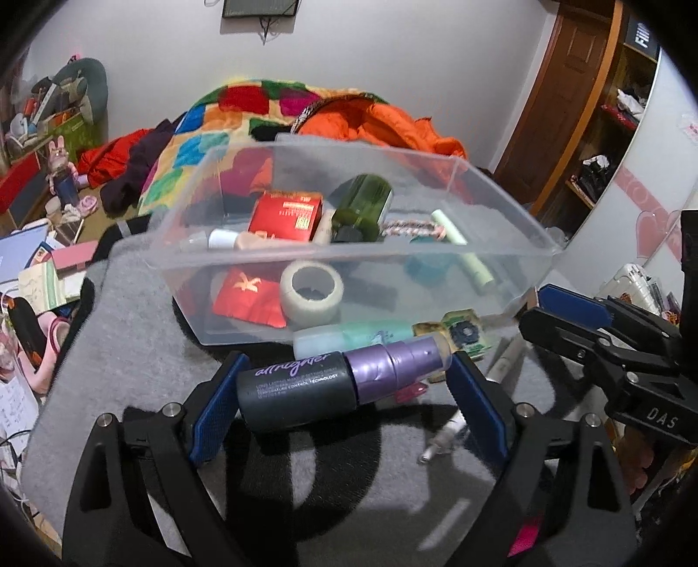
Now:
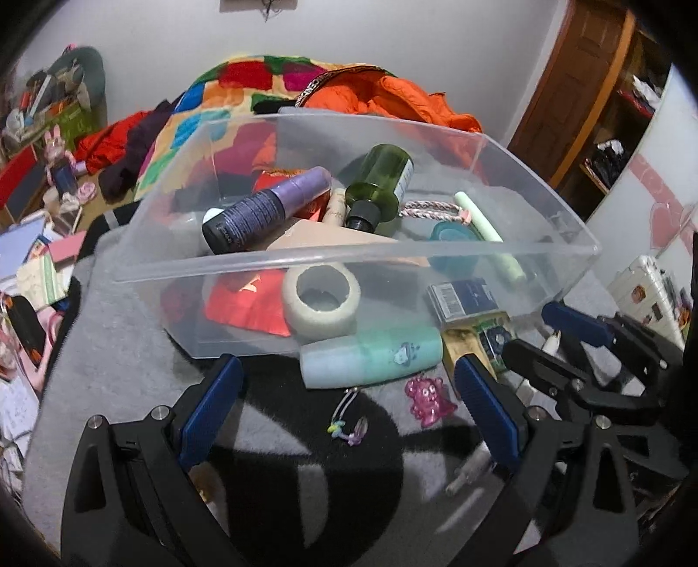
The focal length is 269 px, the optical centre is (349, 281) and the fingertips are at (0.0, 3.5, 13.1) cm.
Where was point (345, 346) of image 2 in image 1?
[330, 332]
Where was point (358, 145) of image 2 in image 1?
[347, 171]
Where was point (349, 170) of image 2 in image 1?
[337, 193]
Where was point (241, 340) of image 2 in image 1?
[244, 331]
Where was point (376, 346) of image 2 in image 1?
[356, 333]
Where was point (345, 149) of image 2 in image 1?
[334, 174]
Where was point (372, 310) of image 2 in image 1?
[354, 308]
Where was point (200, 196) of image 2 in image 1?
[207, 212]
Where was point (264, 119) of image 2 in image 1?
[262, 145]
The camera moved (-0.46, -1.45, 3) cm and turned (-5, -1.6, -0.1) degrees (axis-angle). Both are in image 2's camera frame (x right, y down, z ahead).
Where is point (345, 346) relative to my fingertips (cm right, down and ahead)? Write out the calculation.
In image 1: (330, 332)
Lens distortion: small
Corrected for the turn = (330, 332) rotated by (5, 1.6, 0.1) degrees = (338, 308)
Parallax in y = 308 - 346 = -38 px
Pixels from centre = 308 - 281 = 27 px
Depth = (focal length × move down - pixels from centre × move ahead) / parallax = (269 × (-1.45) - 27 × 3) / (-38) = (-390.05 - 81) / (-38) = -471.05 / (-38) = 12.4 cm
Right of the camera = (x - centre x) × depth / focal length = (345 - 349) × 12.4 / 269 = -0.2 cm
Down from the camera = (y - centre y) × depth / focal length = (346 - 281) × 12.4 / 269 = 3.0 cm
From the fingertips = (right, down, depth) - fingertips = (-0.2, 3.0, 12.4) - (0.0, 3.5, 13.1) = (-0.2, -0.5, -0.7) cm
Would the fingertips close on that exact spot? yes
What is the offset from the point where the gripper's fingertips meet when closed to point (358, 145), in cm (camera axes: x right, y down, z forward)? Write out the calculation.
In image 1: (347, 171)
Lens distortion: small
Corrected for the turn = (347, 171) rotated by (5, 1.6, 0.1) degrees = (355, 142)
Parallax in x = 355 - 358 = -3 px, too small to triangulate
Depth by eye ≈ 20.3 cm
Right of the camera ≈ 0.8 cm
Down from the camera ≈ -11.3 cm
From the fingertips = (right, down, depth) - fingertips = (0.8, -11.3, 20.3) - (0.0, 3.5, 13.1) = (0.8, -14.8, 7.2) cm
Would the fingertips close on that exact spot? no
